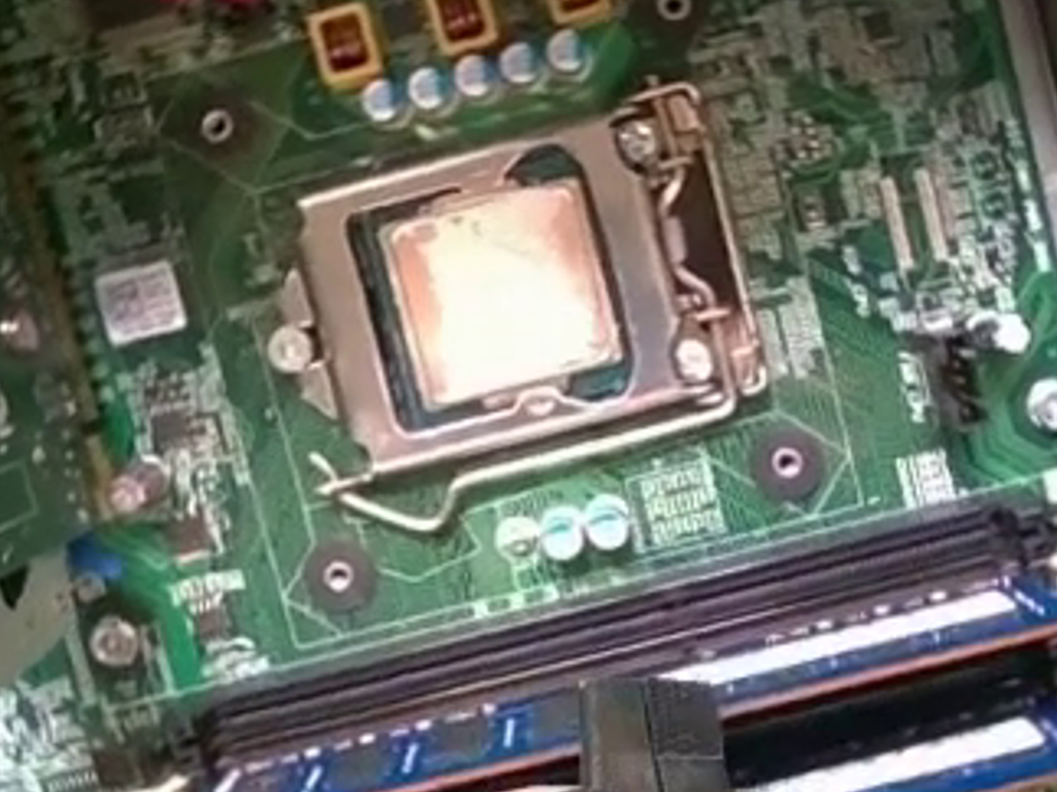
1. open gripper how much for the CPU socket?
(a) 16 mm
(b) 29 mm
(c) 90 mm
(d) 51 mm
d
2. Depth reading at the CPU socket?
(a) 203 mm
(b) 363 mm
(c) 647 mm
a
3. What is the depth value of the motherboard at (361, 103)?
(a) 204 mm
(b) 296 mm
a
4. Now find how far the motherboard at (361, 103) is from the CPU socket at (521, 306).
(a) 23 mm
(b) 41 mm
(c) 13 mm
b
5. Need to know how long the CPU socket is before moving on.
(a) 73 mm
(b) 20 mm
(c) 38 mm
a
